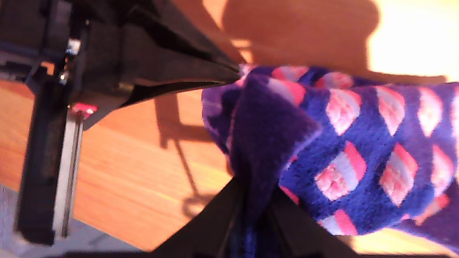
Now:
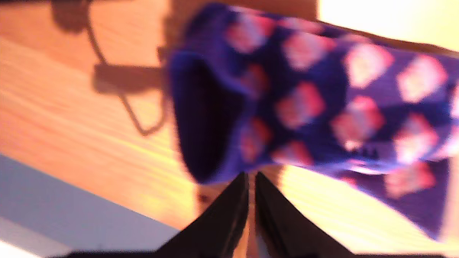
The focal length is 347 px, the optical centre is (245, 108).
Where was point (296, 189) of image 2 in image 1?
hidden
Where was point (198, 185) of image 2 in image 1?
hidden
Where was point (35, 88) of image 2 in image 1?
[86, 150]
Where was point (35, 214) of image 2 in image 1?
out of view
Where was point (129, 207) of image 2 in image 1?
hidden
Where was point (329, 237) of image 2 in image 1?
on the gripper
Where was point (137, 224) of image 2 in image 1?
out of view
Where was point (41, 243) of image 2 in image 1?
out of view
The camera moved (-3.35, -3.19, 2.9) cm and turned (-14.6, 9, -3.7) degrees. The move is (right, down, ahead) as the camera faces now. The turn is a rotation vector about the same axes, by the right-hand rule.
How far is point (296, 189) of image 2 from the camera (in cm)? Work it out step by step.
Same point in image 1: hidden, so can't triangulate
Estimated depth: about 22.5 cm
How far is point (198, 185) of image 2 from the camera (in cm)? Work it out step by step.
Same point in image 1: hidden, so can't triangulate
Estimated depth: about 23.5 cm
